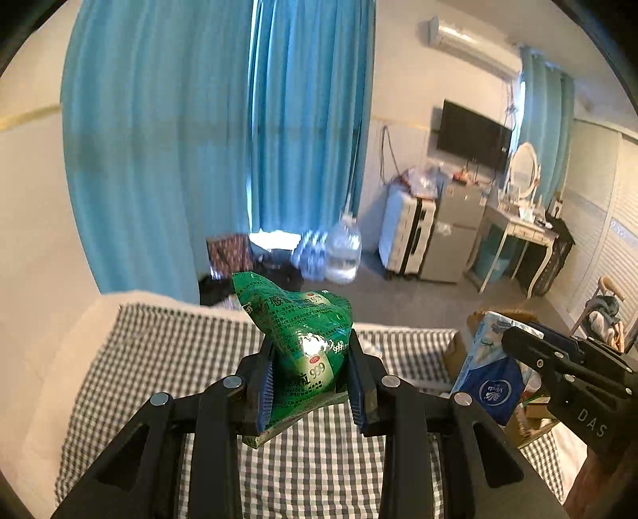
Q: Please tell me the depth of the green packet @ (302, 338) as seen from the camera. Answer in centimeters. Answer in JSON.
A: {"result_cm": 9}
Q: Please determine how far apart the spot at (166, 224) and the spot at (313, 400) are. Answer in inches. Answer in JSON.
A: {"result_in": 42}
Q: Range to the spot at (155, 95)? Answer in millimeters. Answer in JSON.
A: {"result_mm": 615}
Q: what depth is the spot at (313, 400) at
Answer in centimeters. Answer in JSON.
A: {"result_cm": 9}
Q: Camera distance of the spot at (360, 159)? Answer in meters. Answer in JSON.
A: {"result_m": 1.75}
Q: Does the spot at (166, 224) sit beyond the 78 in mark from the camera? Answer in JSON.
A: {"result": false}
